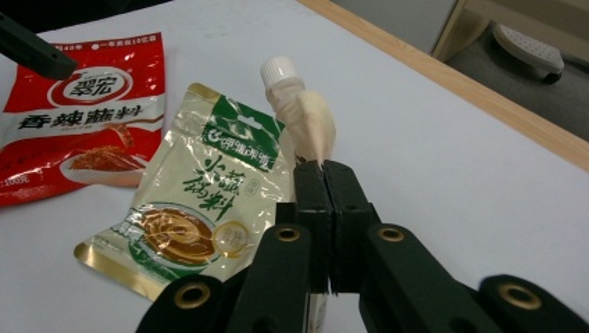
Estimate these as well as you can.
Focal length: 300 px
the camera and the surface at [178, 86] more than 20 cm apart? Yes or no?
Yes
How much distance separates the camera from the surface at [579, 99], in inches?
Its depth is about 57.6 in.
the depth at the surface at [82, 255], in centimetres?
It's 21.9 cm away.
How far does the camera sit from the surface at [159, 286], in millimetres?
Approximately 215 mm.
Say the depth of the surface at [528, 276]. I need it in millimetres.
248 mm from the camera.
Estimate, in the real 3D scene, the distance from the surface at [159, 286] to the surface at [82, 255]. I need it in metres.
roughly 0.062 m
